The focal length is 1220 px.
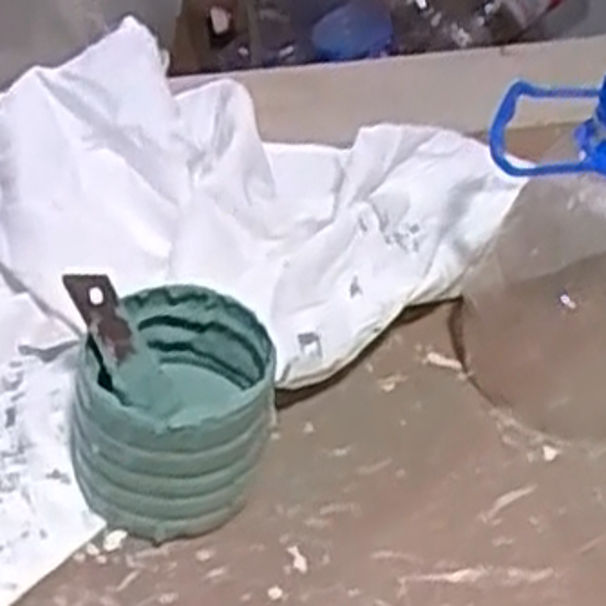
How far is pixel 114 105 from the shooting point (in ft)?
1.710

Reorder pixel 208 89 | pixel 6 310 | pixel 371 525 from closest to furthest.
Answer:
pixel 371 525
pixel 6 310
pixel 208 89

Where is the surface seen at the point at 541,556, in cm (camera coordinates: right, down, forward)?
(8.6, 9.0, 44.2)

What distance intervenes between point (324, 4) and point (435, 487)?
3.528ft

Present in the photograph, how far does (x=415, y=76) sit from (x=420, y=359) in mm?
201

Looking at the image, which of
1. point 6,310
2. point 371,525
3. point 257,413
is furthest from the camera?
point 6,310

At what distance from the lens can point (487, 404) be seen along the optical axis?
50.0 centimetres

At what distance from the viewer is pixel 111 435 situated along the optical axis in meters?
0.406

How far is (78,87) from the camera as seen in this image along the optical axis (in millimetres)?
529

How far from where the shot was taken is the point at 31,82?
1.750ft

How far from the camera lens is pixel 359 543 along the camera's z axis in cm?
44.3

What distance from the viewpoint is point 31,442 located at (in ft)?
1.508

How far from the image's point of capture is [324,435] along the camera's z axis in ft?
1.568

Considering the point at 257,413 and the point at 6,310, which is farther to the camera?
the point at 6,310

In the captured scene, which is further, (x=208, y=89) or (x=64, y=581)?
(x=208, y=89)

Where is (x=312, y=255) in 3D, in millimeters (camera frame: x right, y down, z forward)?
(4, -19, 494)

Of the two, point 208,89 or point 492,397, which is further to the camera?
point 208,89

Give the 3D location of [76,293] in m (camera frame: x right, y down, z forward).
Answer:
(-0.076, -0.003, 0.417)

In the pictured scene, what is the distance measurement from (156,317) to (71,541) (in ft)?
0.269

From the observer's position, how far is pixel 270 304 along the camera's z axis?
46.0 centimetres

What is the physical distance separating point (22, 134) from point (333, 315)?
0.162 metres

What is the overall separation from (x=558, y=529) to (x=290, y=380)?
0.368ft

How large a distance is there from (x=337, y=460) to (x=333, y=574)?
0.165ft
